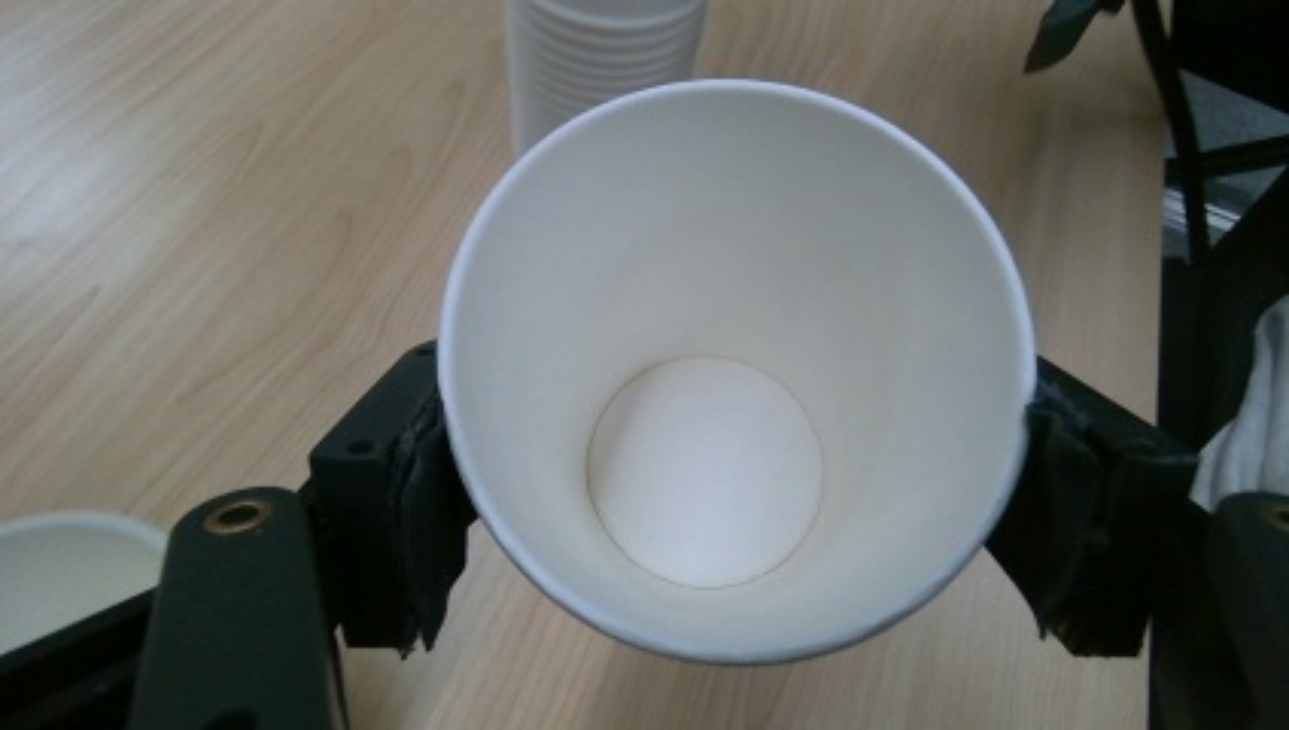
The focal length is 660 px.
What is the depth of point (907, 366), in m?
0.100
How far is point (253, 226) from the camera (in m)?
0.271
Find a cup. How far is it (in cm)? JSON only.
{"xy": [737, 339], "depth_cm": 14.2}
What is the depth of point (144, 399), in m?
0.232
